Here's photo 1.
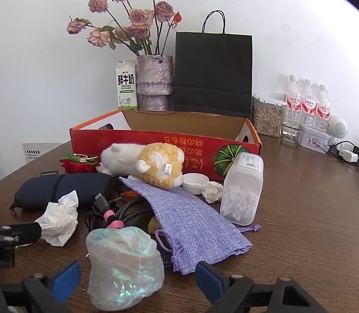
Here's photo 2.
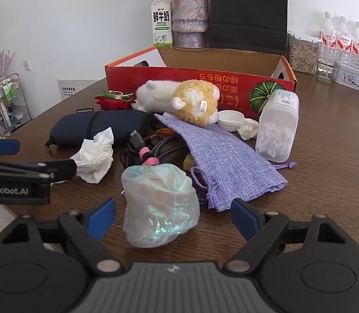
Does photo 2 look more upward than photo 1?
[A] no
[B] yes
A
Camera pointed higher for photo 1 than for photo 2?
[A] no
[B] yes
B
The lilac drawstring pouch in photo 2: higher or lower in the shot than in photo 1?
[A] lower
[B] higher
B
